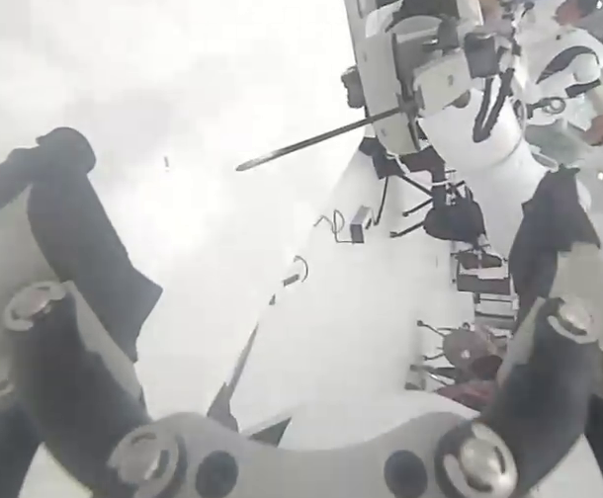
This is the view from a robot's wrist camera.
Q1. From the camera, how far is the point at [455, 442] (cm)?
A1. The depth is 7 cm.

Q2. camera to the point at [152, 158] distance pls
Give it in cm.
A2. That's 34 cm.

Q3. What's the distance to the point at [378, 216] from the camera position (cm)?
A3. It's roughly 297 cm from the lens.

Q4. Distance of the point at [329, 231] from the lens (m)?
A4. Maybe 2.36 m.

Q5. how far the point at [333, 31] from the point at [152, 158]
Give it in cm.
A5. Straight line: 43 cm.

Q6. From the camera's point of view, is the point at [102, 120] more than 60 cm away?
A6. No.

